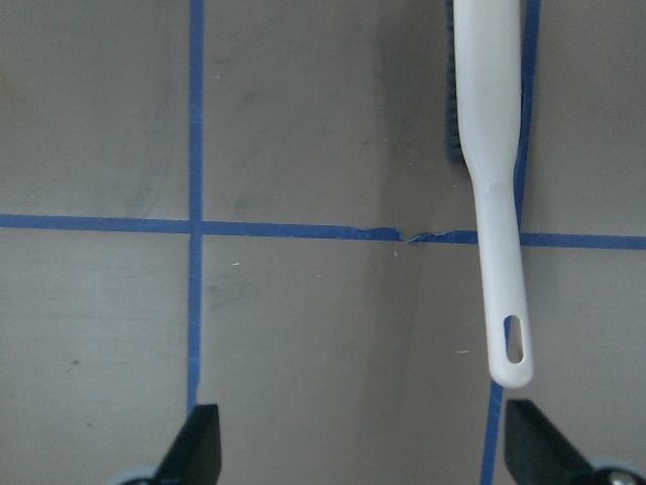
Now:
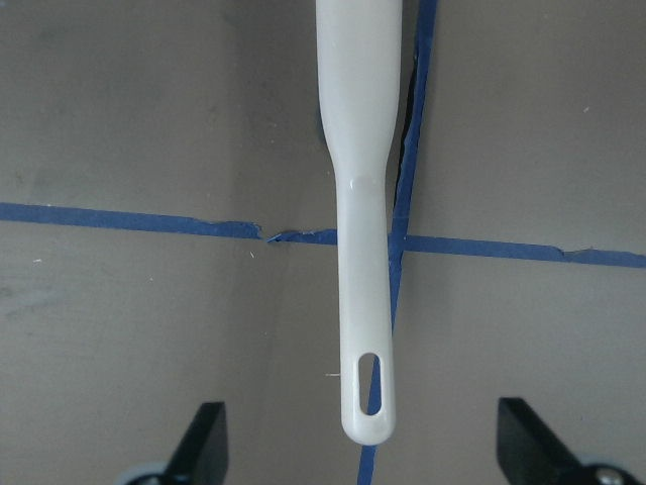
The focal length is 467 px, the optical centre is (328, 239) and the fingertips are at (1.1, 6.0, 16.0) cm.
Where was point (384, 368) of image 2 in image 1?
[523, 327]
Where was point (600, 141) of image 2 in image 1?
out of view
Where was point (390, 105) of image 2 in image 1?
[515, 129]
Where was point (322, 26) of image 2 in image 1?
[461, 76]
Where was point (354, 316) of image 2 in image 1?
[497, 287]
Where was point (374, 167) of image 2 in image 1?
[505, 175]
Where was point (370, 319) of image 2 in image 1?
[511, 290]
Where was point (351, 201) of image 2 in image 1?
[488, 201]
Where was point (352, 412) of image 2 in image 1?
[499, 362]
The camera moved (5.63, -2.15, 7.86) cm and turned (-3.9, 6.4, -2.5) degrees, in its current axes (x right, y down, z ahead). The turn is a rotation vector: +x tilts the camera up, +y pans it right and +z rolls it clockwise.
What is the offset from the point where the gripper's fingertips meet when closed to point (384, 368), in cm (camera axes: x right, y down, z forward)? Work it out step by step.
Same point in image 1: (523, 327)
Lens distortion: small
Without the rotation = (523, 327) rotated by (3.9, -6.4, 2.5) degrees = (459, 299)
Disparity in x = 459 - 384 = 75 px
Pixels from centre = 459 - 328 = 131 px
Depth = (focal length * move right - pixels from centre * move ahead) / disparity = (467 * 5.63 - 131 * 7.86) / 75 = (2629.21 - 1029.66) / 75 = 1599.55 / 75 = 21.3 cm
Right of the camera = (x - centre x) * depth / focal length = (384 - 328) * 21.3 / 467 = 2.6 cm
Down from the camera = (y - centre y) * depth / focal length = (368 - 239) * 21.3 / 467 = 5.9 cm
Offset = (right, down, depth) - fingertips = (2.6, 5.9, 21.3) - (1.1, 6.0, 16.0) = (1.5, -0.1, 5.3) cm
Is that point where the fingertips would close? no
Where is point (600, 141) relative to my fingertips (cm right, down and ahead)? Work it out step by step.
Same point in image 1: out of view, so can't triangulate
Depth by eye ~ 28.3 cm
Right of the camera = (x - centre x) * depth / focal length = (600 - 328) * 28.3 / 467 = 16.5 cm
Down from the camera = (y - centre y) * depth / focal length = (141 - 239) * 28.3 / 467 = -5.9 cm
Offset = (right, down, depth) - fingertips = (16.5, -5.9, 28.3) - (1.1, 6.0, 16.0) = (15.4, -11.9, 12.3) cm
Is that point where the fingertips would close? no
